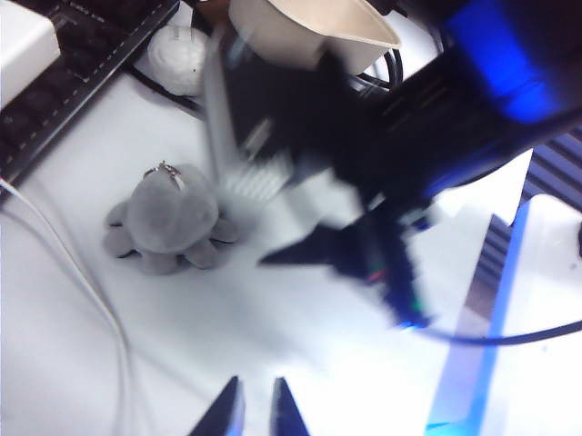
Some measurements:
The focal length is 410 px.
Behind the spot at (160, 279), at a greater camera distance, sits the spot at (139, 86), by 7.6 cm.
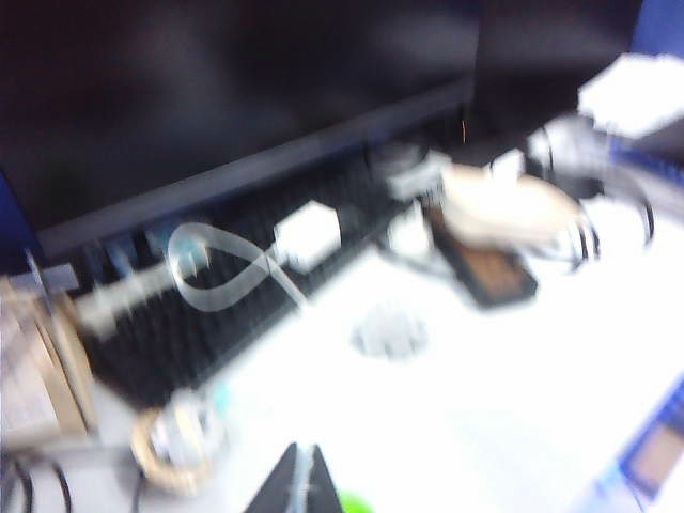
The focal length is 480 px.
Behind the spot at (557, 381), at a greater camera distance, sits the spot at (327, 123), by 10.7 cm.
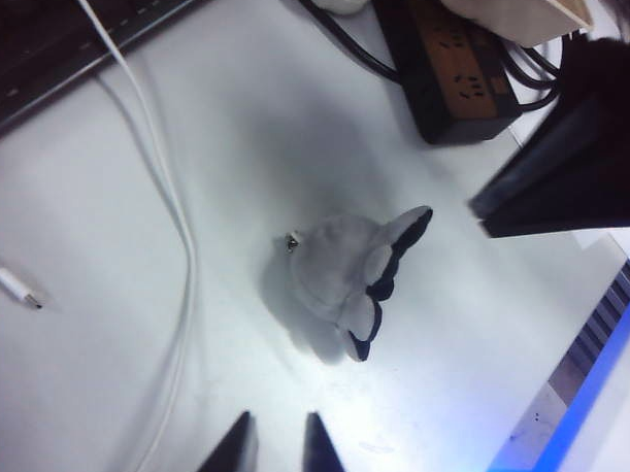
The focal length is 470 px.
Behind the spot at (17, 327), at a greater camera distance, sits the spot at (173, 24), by 7.8 cm.
